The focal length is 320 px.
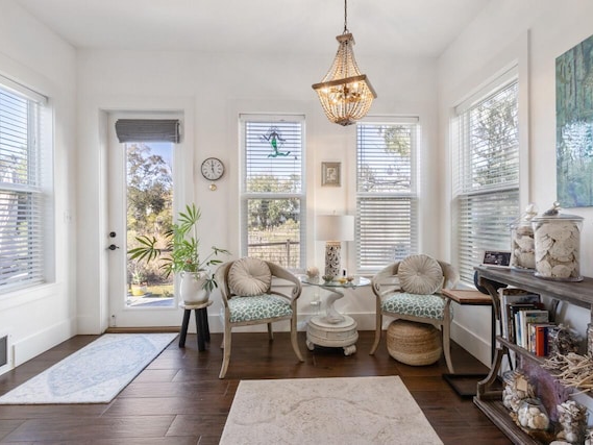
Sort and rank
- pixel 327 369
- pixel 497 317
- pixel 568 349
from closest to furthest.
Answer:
pixel 568 349 < pixel 497 317 < pixel 327 369

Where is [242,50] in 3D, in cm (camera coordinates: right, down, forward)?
(-57, -182, 339)

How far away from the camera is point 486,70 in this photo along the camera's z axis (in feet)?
8.54

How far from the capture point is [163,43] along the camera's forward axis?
129 inches

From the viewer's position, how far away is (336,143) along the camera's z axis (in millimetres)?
3447

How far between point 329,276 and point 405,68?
244 cm

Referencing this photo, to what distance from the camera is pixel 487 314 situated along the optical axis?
2.62m

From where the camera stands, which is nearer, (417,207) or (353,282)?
(353,282)

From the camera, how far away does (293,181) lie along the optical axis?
3.52 meters

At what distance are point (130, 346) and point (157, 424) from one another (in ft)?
4.47

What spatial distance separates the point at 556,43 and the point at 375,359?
2631 mm

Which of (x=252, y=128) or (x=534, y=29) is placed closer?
(x=534, y=29)

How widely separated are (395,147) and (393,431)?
9.01 ft

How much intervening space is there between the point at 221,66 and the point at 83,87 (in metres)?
1.46

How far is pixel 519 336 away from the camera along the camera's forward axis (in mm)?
1810

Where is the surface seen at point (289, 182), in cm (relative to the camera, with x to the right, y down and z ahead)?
(-7, -44, 352)

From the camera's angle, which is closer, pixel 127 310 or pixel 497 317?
pixel 497 317

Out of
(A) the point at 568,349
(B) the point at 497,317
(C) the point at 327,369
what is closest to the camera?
(A) the point at 568,349

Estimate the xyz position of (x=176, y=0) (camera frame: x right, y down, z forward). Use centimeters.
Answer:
(-97, -180, 262)

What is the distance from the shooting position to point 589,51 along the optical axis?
1630 mm

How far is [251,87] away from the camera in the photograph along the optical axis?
11.3ft

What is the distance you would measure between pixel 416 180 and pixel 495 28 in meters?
1.53

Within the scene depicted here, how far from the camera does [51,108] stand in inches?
125
